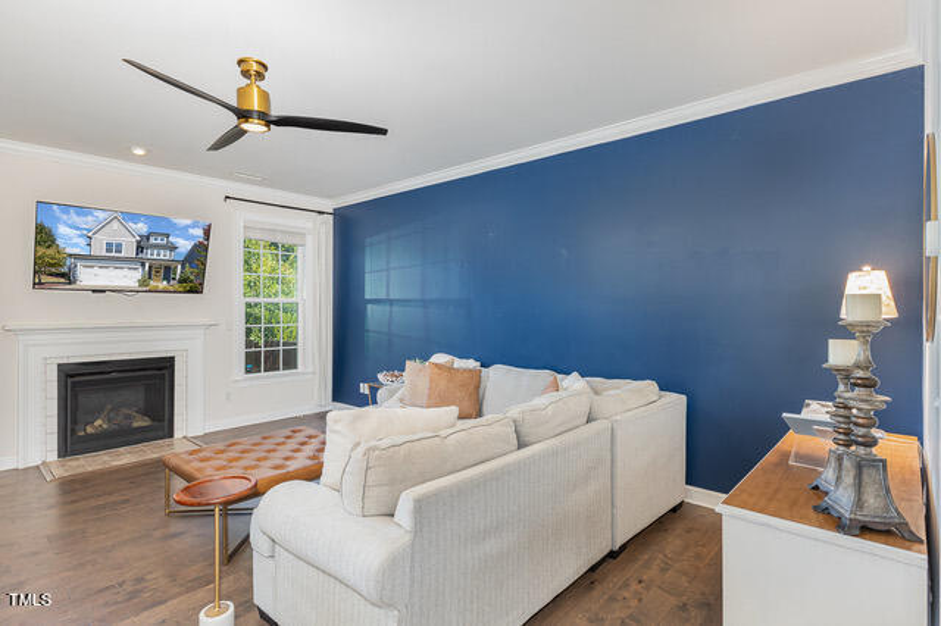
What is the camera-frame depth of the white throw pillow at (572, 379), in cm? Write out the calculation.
Opposite edges: (559, 381), (587, 381)
Real size parallel to the image plane ≈ 19.9 cm
Apparent size = 587 - 559 = 28 px
Focal length ≈ 480 px
Distance from the camera = focal length × real size / apparent size = 480 × 19.9 / 28 = 341.1 cm
